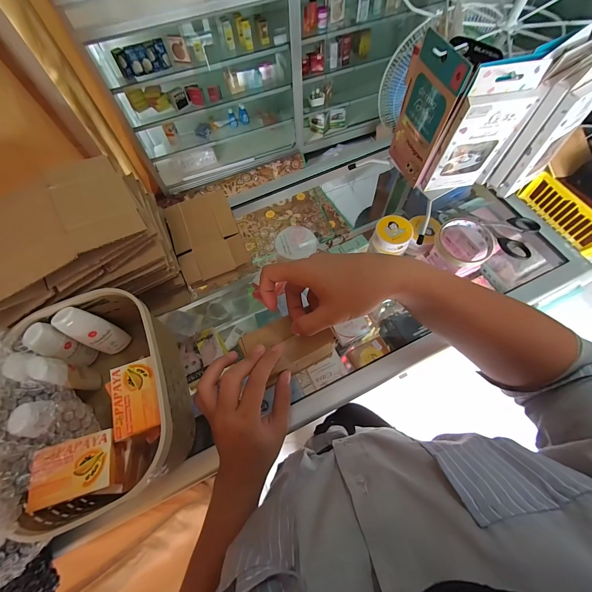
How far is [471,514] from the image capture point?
0.613ft

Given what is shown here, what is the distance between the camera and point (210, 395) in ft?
0.916

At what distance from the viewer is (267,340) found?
315mm

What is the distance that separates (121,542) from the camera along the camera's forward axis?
64.6cm

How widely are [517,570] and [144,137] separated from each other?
2203 millimetres

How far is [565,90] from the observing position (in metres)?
0.262

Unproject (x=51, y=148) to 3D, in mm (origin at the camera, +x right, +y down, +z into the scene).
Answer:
(-495, -300, 561)

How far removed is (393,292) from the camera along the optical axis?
0.240 metres

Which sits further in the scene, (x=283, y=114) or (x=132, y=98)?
(x=283, y=114)

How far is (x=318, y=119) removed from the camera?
1799 millimetres

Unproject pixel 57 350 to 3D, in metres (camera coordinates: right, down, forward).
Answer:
(-0.280, 0.064, 0.325)

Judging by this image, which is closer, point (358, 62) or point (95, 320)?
point (95, 320)

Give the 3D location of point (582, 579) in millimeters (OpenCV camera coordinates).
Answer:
(155, 153, 149)

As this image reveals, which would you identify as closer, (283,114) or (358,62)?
(358,62)

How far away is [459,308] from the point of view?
0.247 meters

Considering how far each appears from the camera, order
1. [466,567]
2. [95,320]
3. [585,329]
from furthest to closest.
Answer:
1. [585,329]
2. [95,320]
3. [466,567]

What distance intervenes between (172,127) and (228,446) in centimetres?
176.5

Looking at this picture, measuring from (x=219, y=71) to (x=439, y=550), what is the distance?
1.860 meters

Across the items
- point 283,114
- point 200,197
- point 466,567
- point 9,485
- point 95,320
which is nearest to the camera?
point 466,567

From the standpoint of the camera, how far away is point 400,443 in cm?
26.9

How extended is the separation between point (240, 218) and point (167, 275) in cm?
143.6

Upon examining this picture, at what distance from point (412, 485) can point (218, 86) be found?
71.65 inches

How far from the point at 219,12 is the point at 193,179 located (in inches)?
32.02
